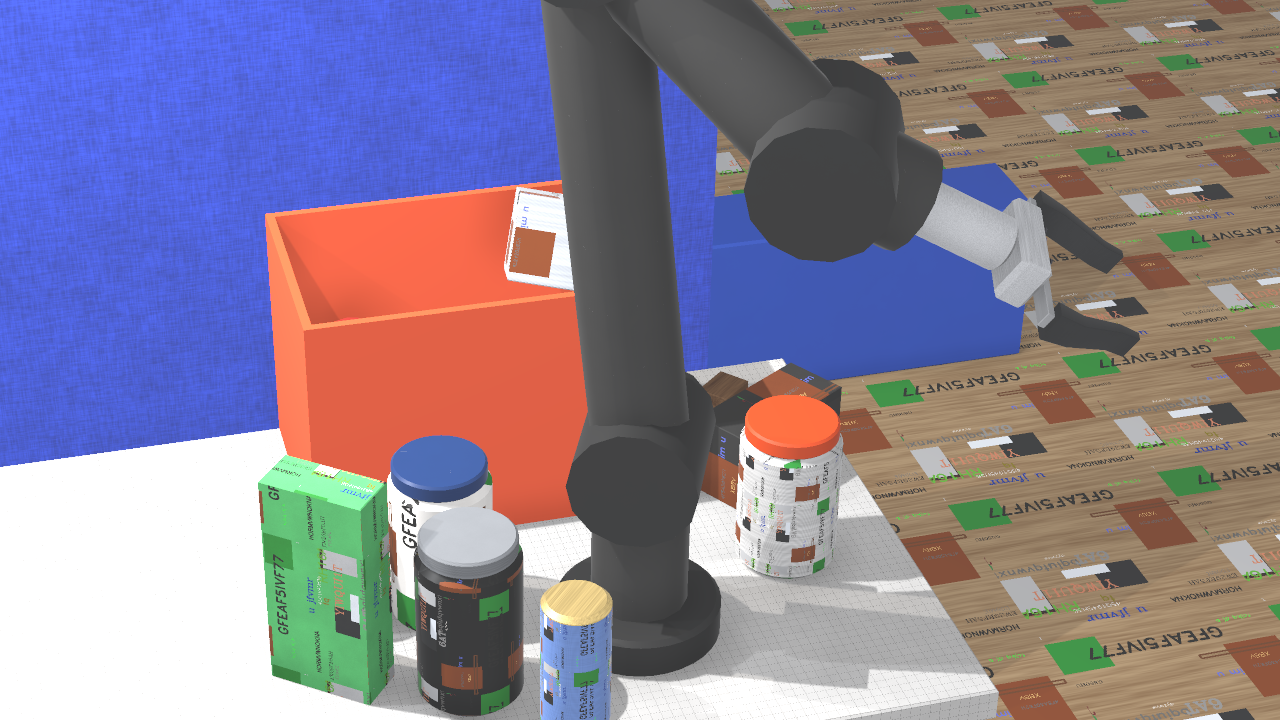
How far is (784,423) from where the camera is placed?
198.8 centimetres

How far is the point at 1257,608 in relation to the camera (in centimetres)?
343.9

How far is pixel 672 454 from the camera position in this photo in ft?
5.956

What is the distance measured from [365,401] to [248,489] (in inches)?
7.97

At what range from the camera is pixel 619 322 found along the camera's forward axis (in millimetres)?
1782

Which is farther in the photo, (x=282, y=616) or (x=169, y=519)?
(x=169, y=519)

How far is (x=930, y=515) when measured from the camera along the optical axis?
11.859 feet

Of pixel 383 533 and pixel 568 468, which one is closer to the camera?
pixel 383 533

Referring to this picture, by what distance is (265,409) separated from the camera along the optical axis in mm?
2494

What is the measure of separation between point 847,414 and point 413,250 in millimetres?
1786

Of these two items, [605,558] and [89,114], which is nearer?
[605,558]

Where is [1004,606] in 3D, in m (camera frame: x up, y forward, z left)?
(-0.347, 3.431, -0.513)

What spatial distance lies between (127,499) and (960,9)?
340.4 cm

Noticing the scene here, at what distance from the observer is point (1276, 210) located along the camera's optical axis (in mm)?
4458

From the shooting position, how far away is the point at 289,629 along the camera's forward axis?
1878 millimetres

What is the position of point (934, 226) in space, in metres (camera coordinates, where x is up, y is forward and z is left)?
(0.092, 1.682, -0.203)

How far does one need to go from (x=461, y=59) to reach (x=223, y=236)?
290 mm
